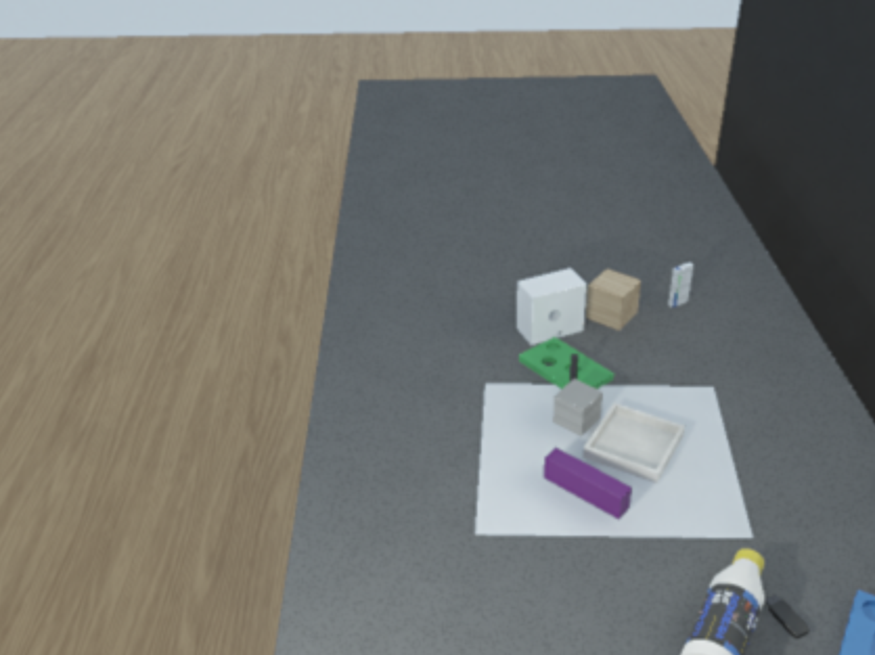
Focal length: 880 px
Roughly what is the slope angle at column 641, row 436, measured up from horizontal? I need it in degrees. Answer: roughly 1°
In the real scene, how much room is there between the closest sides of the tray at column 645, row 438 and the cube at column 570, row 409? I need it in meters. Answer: roughly 0.01 m
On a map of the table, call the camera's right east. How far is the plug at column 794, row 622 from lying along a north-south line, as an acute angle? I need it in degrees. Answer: roughly 22°
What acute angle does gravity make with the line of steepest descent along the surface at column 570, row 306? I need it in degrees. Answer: roughly 1°
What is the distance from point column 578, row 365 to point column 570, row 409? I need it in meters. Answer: roughly 0.13 m
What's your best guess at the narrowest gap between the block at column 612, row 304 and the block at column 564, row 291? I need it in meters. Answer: roughly 0.02 m
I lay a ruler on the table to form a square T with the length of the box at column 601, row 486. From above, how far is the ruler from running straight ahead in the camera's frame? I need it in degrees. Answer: roughly 42°
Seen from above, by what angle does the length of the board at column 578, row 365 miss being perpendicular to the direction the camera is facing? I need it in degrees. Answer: roughly 52°
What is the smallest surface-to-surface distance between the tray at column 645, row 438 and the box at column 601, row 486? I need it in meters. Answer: roughly 0.04 m
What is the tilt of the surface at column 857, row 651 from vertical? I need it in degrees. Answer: roughly 89°
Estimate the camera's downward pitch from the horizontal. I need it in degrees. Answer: roughly 35°
